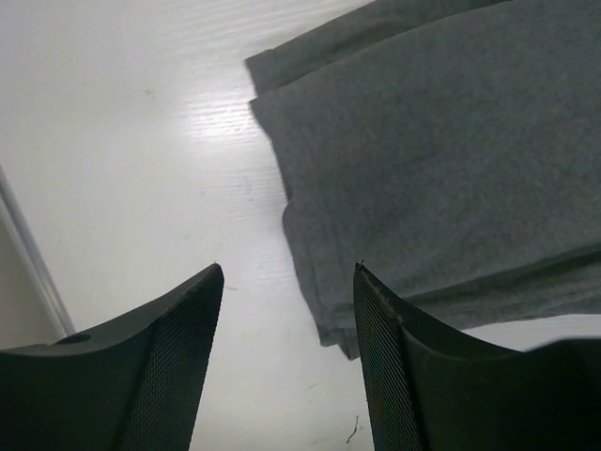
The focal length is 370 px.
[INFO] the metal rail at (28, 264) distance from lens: 34.7 cm
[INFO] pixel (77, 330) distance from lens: 36.9 cm
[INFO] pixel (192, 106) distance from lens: 26.9 cm
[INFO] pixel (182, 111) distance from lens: 27.2 cm
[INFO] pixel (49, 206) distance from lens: 31.8 cm
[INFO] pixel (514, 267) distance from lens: 25.5 cm
